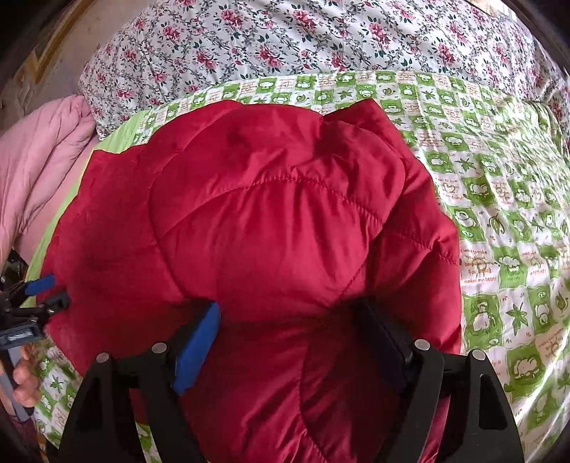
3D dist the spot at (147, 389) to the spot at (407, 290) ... 4.6 in
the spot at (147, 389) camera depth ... 1.8 in
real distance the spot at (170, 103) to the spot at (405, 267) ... 23.1 in
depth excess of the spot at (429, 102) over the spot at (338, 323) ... 6.4 in
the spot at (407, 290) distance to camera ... 3.7 in
